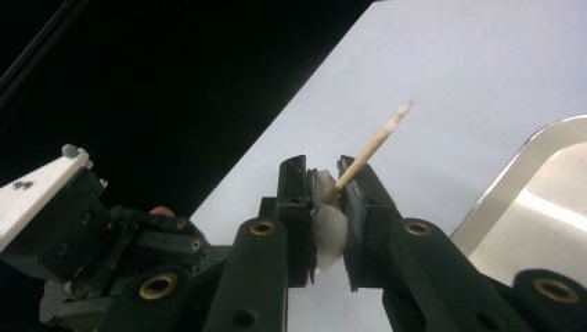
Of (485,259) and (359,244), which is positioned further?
(485,259)

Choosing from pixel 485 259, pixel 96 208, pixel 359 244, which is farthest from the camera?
pixel 96 208

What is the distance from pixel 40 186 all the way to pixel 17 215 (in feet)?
0.068

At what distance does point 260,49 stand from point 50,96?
600 mm

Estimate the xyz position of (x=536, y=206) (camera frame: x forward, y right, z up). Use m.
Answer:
(0.177, 0.145, -0.024)

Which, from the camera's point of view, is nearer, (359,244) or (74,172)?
(359,244)

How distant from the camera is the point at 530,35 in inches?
9.74

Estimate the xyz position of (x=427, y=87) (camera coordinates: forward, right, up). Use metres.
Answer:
(0.292, 0.131, 0.076)

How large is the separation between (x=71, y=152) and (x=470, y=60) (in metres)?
0.332

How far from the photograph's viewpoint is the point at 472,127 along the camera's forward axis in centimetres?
23.6

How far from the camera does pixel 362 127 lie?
1.055ft

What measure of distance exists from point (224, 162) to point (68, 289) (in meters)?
0.791

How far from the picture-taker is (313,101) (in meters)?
0.418

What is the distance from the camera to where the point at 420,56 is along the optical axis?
12.75 inches

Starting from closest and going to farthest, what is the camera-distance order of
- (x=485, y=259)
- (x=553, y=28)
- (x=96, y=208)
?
(x=485, y=259)
(x=96, y=208)
(x=553, y=28)

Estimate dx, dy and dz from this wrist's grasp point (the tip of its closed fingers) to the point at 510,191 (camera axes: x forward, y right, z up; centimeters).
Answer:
(7.3, 12.6, -0.9)

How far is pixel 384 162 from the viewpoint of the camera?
27.6cm

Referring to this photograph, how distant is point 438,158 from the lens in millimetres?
241

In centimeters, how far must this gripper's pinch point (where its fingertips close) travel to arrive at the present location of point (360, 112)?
24.4

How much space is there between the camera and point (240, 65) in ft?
2.805

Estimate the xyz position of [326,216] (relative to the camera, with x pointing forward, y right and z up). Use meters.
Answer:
(0.089, 0.010, -0.015)

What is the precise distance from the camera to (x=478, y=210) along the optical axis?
0.600 feet

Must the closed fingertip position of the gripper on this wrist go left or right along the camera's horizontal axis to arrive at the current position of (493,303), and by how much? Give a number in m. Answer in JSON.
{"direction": "right", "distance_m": 0.024}

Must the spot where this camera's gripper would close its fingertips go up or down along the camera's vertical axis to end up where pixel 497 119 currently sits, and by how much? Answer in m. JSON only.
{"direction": "up", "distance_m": 0.041}

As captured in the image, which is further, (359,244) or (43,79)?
(43,79)

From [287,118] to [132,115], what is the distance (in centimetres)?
63.4

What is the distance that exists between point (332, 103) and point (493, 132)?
198mm
